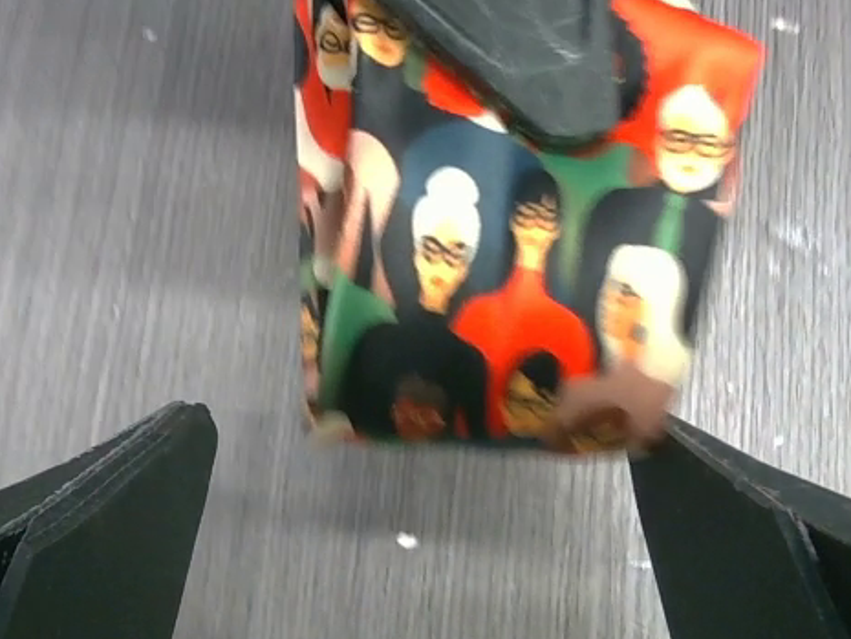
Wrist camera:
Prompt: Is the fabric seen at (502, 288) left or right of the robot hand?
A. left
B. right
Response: B

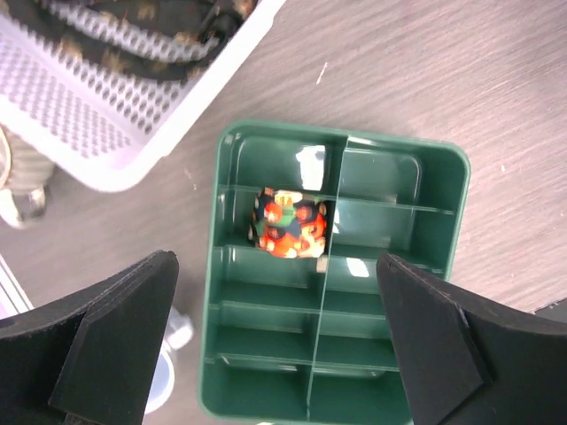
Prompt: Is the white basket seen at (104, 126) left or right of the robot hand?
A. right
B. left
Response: B

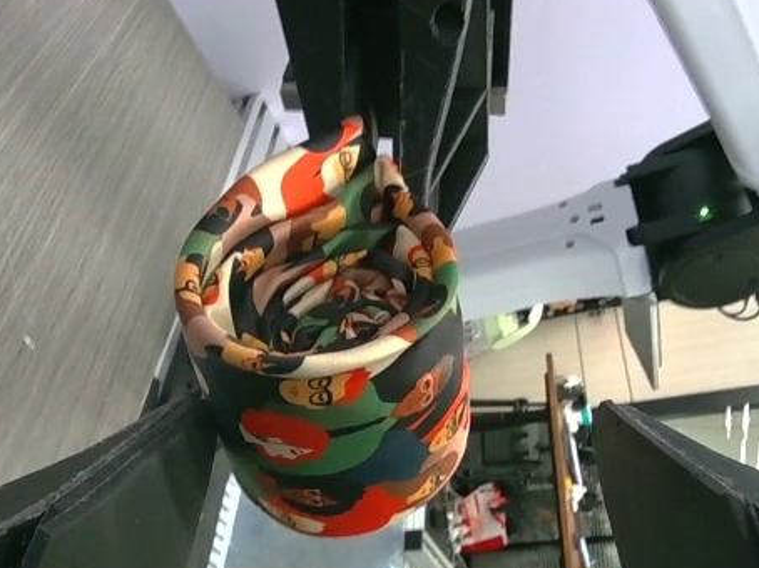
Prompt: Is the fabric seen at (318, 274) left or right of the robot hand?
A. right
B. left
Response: B

